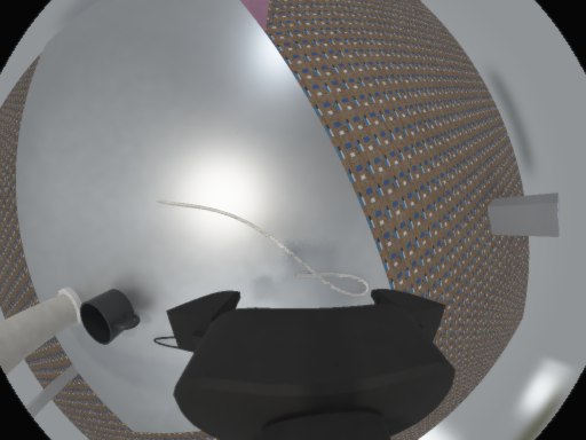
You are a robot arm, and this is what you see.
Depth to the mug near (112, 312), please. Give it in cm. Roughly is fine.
21 cm
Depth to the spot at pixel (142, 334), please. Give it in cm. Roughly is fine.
27 cm
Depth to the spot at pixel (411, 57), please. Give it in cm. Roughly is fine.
143 cm
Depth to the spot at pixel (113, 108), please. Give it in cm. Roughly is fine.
26 cm
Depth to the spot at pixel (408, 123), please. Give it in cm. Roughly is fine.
136 cm
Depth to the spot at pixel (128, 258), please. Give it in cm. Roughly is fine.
27 cm
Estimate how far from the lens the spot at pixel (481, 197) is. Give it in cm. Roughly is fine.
156 cm
